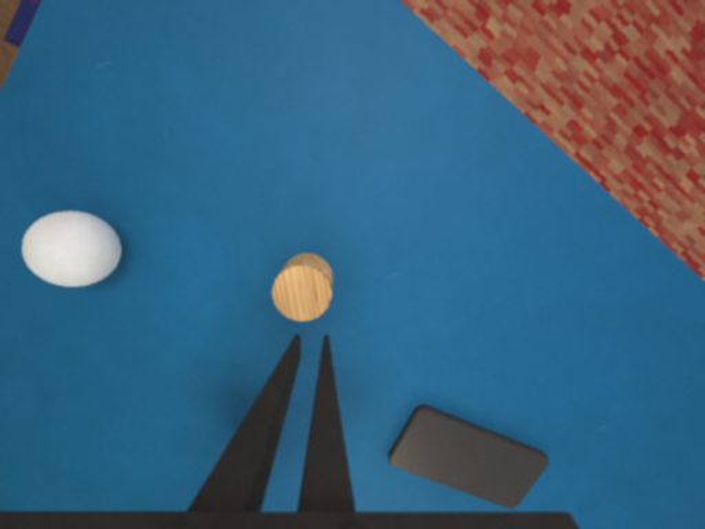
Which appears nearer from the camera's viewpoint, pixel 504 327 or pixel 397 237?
pixel 397 237

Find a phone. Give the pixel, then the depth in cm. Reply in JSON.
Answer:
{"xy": [467, 456], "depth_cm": 33.2}

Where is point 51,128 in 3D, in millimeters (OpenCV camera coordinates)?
(-232, -105, 253)

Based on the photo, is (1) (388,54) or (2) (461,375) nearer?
(1) (388,54)

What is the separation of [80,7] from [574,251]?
43.0 centimetres

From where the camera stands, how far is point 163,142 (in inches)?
10.17

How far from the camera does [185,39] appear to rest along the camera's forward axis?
241 mm

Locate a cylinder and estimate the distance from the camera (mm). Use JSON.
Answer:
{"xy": [303, 287], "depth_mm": 246}

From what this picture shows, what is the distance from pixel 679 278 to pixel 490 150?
0.710ft

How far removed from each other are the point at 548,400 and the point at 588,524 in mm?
177

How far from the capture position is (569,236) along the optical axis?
287mm

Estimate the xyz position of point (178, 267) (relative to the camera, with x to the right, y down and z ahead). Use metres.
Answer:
(-0.150, 0.003, 0.284)

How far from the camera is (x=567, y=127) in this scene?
3.316ft

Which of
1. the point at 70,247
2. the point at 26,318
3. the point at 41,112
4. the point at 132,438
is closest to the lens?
the point at 70,247

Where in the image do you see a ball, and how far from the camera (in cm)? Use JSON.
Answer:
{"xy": [70, 248], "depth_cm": 22.6}

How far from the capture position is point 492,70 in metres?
0.96

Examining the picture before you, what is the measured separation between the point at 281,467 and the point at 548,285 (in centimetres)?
31.7

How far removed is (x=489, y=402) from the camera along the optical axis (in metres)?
0.33

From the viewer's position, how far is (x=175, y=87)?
0.25m

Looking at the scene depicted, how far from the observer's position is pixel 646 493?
362 mm
